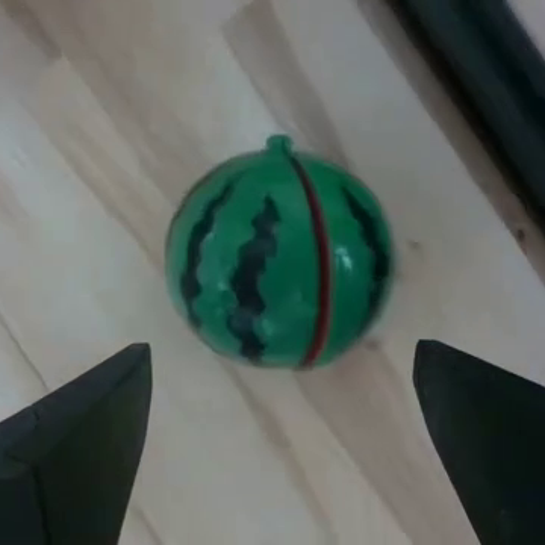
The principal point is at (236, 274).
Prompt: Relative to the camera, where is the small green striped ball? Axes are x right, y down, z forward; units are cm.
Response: (1.0, -0.5, 12.1)

